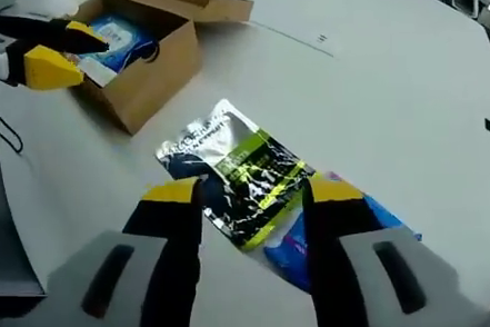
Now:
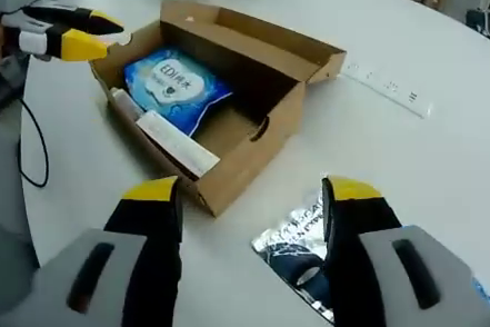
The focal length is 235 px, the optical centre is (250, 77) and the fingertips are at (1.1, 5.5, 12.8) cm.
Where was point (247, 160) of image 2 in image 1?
[144, 80]
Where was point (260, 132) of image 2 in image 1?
[154, 57]
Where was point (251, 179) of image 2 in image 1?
[161, 104]
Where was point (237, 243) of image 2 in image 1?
[144, 153]
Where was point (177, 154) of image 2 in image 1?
[99, 80]
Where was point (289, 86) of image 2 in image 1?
[181, 24]
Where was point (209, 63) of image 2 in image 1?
[139, 23]
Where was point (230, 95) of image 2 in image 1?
[150, 43]
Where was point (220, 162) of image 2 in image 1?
[119, 75]
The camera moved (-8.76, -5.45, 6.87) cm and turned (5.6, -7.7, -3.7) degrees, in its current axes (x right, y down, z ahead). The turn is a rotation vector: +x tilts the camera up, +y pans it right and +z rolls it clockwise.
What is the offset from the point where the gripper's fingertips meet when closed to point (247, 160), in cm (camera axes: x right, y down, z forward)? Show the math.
Match in image 1: (144, 80)
Lens distortion: too large to triangulate
Estimated depth: about 21.1 cm
Right of the camera: about -0.3 cm
Down from the camera: about 7.8 cm
Offset = (right, down, depth) - fingertips = (-0.3, 7.8, 21.1) - (1.1, 5.5, 12.8) = (-1.4, 2.3, 8.3) cm
Between the fingers? no
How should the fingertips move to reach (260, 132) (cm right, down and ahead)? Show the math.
Match in image 1: (154, 57)
Lens distortion: too large to triangulate
Estimated depth: about 21.2 cm
Right of the camera = (x - centre x) * depth / focal length = (260 - 250) * 21.2 / 235 = 0.9 cm
Down from the camera = (y - centre y) * depth / focal length = (132 - 77) * 21.2 / 235 = 5.0 cm
Offset = (right, down, depth) - fingertips = (0.9, 5.0, 21.2) - (1.1, 5.5, 12.8) = (-0.2, -0.5, 8.4) cm
Between the fingers? no
